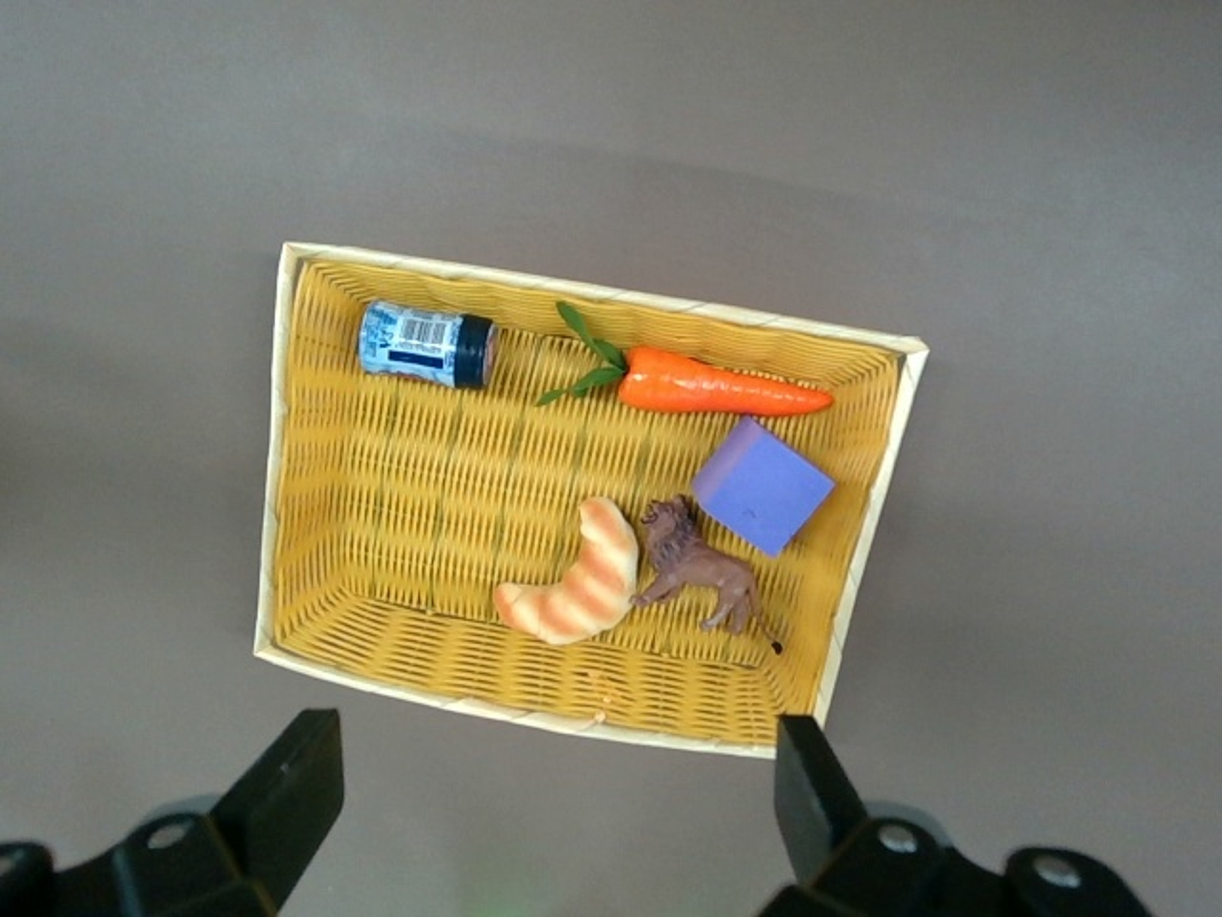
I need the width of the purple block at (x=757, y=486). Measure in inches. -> roughly 2.9 in
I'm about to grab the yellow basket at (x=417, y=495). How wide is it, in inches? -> Best guess: 15.0 in.
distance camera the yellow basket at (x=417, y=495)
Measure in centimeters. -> Roughly 53.4 cm.
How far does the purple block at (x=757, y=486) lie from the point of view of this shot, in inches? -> 18.2 in, roughly.
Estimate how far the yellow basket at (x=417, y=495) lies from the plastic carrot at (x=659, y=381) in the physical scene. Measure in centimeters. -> Approximately 19.6 cm.
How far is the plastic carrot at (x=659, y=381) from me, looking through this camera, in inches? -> The plastic carrot at (x=659, y=381) sits about 18.7 in away.
